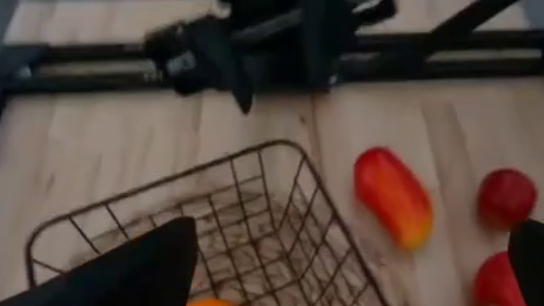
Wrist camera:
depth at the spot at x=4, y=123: 59.0 cm
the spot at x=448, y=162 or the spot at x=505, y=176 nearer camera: the spot at x=505, y=176
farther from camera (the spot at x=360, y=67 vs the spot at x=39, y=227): the spot at x=360, y=67
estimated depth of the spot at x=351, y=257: 45.1 cm
